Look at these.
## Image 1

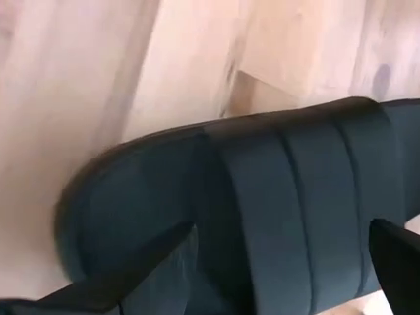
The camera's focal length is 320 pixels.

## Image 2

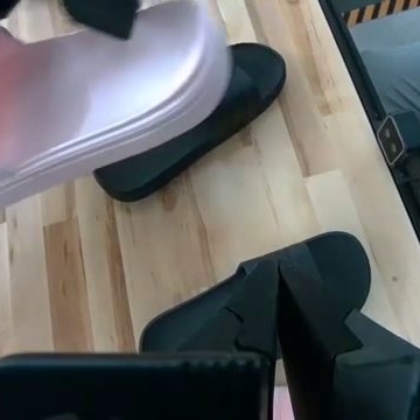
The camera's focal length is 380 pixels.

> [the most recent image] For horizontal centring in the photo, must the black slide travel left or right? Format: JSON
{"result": "right"}
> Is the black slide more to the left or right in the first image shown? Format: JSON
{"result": "right"}
